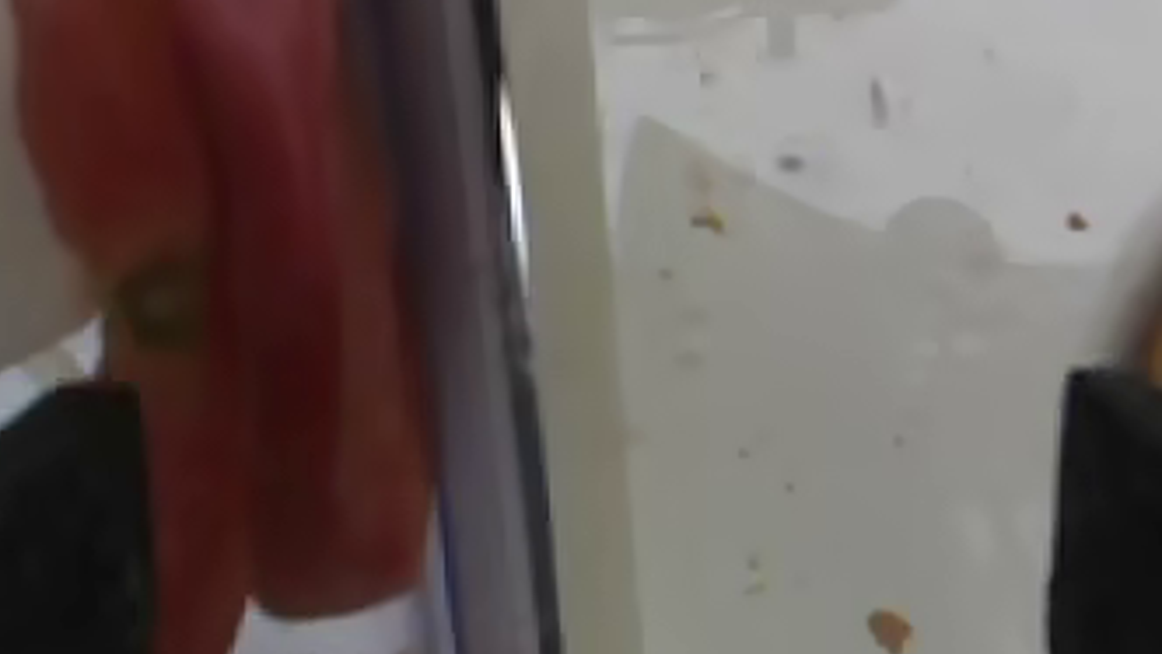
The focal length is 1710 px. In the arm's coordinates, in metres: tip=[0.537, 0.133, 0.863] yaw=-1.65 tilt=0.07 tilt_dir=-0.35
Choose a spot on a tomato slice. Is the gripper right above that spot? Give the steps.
Tomato slice: pixel (110, 106)
Where the gripper would land: (580, 137)
Error right in the image ≈ -0.038 m
Error up in the image ≈ 0.022 m
Image right, in the arm's axes = (cos(yaw), sin(yaw)) = (cos(-1.65), sin(-1.65)) = (-0.079, -0.997)
Image up, in the arm's axes = (-sin(yaw), cos(yaw)) = (0.997, -0.079)
Move = error right · image right + error up · image up = -0.038 · (-0.079, -0.997) + 0.022 · (0.997, -0.079) = (0.025, 0.036) m
Target = tip + move = (0.537, 0.133) + (0.025, 0.036) = (0.562, 0.169) m
Distance to move = √(0.025² + 0.036²) = 0.044 m
Lined up (within 0.02 m)? 0.044 ≥ 0.02, so no
